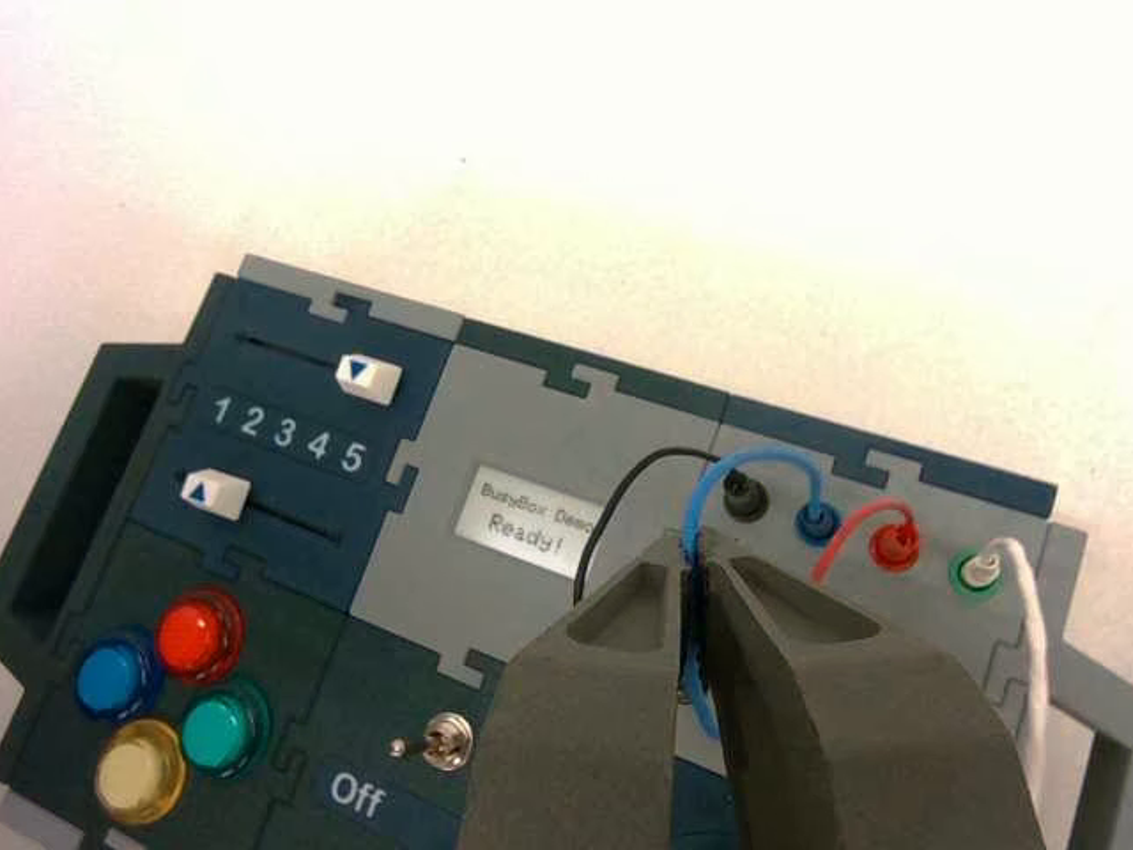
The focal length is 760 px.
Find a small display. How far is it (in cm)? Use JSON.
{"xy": [524, 514], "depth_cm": 24.8}
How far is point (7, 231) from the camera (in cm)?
43.9
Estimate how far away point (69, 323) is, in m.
0.415
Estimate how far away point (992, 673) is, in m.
0.205
